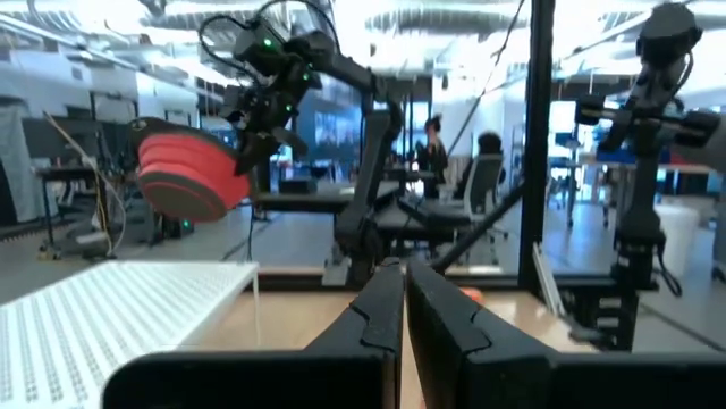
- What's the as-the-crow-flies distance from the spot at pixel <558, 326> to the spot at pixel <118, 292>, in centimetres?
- I'd say 65.4 cm.
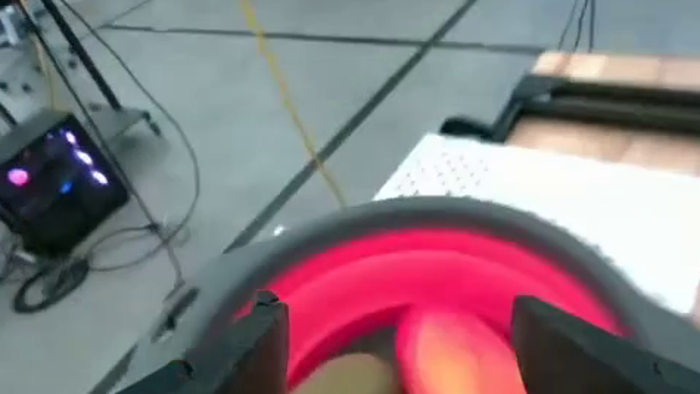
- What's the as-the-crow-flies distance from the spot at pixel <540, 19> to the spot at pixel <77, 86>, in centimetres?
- I'd say 302.1 cm.
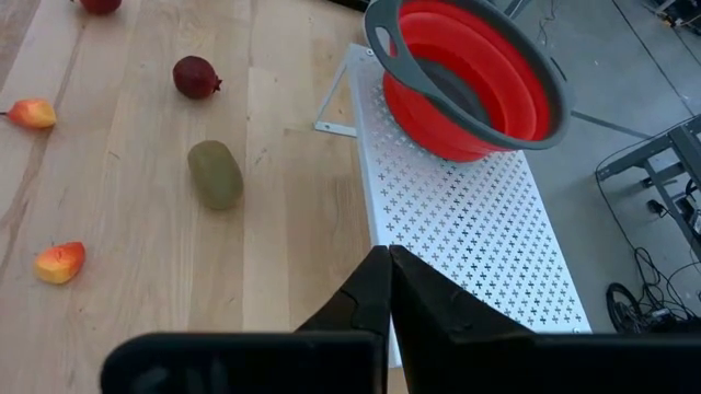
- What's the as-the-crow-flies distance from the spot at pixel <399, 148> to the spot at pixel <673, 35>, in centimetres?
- I'd say 596.8 cm.
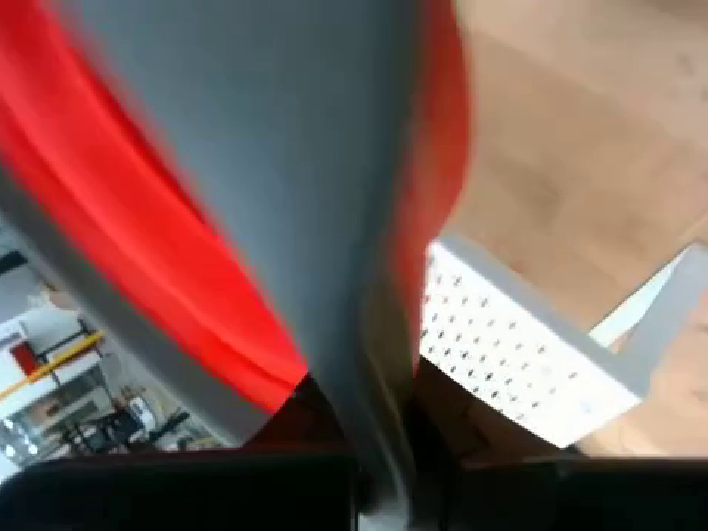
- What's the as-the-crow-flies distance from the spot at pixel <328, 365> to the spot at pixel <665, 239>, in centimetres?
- I'd say 29.2 cm.
